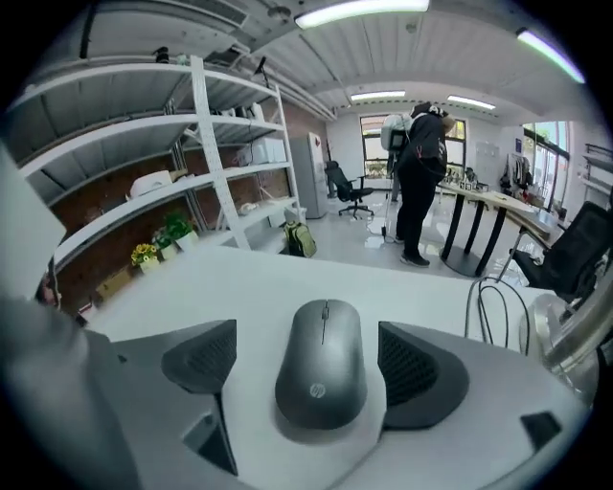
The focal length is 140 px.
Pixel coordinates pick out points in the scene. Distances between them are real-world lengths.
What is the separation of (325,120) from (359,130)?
111.2cm

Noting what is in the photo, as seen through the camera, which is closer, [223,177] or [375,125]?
[223,177]

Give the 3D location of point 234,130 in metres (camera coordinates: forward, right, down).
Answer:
(1.077, -0.660, -1.130)

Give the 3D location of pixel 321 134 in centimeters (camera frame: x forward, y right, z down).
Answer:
(360.3, 52.1, -337.5)

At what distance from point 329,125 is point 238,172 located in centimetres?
456.1

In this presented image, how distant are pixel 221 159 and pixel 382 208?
115.68 inches

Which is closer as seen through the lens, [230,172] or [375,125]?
[230,172]

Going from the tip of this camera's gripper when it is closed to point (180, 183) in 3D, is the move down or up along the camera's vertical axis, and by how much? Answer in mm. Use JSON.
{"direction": "up", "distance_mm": 437}

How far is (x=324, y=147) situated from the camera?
3.83 m

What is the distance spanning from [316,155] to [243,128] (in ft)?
4.80

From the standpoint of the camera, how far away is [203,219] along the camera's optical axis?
1339 mm

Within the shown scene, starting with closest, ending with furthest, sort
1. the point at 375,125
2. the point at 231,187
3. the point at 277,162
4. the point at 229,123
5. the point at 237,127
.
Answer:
the point at 229,123 → the point at 237,127 → the point at 277,162 → the point at 231,187 → the point at 375,125

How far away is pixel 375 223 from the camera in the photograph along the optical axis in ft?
7.13

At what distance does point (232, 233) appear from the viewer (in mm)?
1064

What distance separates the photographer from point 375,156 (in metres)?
3.93

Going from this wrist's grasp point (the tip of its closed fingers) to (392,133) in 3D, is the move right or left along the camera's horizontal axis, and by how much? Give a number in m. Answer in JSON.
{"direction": "right", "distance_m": 0.755}

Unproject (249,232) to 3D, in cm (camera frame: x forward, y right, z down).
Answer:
(198.9, -77.0, -24.3)

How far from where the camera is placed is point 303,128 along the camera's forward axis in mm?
2822

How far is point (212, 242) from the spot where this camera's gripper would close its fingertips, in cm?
107.5

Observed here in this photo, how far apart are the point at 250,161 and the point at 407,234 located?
1716 millimetres

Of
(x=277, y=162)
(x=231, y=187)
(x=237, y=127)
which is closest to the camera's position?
(x=237, y=127)

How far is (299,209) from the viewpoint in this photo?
185.9 centimetres

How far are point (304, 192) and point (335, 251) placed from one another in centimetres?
136.9

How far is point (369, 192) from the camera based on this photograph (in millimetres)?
2290

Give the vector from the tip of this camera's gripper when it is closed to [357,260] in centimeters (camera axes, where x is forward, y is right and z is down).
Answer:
(137.2, 57.9, 7.1)

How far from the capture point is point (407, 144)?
88.9cm

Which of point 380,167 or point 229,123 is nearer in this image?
point 229,123
